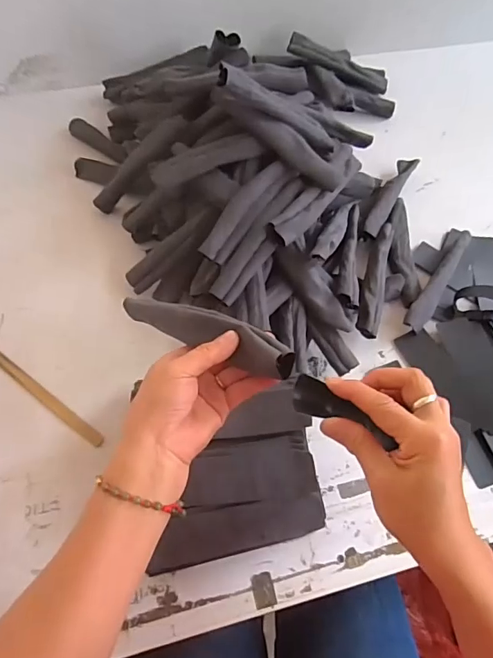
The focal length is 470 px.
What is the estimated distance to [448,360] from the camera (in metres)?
0.596

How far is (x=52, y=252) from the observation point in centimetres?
69.7

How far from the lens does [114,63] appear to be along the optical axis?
85.1 cm

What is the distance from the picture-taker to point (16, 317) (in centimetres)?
63.3

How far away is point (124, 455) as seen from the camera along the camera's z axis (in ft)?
1.141

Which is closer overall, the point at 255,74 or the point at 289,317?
the point at 289,317

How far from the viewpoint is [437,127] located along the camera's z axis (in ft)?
2.715

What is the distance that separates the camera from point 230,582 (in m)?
0.479

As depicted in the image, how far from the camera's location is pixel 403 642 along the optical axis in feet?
1.666

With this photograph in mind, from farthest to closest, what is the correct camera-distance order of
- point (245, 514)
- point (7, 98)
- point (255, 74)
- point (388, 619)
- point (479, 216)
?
point (7, 98)
point (479, 216)
point (255, 74)
point (388, 619)
point (245, 514)

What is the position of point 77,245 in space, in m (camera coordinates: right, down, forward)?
(-0.244, -0.121, 0.702)

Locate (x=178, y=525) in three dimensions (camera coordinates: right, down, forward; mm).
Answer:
(-66, 195, 458)

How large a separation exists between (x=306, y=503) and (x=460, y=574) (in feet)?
0.632

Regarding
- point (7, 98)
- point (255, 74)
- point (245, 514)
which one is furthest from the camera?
point (7, 98)

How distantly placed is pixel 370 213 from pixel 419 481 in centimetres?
47.3

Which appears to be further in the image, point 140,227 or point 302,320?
point 140,227

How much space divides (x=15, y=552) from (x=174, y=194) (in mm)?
444

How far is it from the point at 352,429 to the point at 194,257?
34.9cm

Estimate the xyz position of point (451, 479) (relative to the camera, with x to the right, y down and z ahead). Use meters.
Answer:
(0.134, 0.098, 0.292)

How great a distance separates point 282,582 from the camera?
47.9 centimetres

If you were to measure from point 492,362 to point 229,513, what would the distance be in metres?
0.384

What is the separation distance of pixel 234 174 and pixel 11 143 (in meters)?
0.417

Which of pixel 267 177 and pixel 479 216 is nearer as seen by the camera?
pixel 267 177
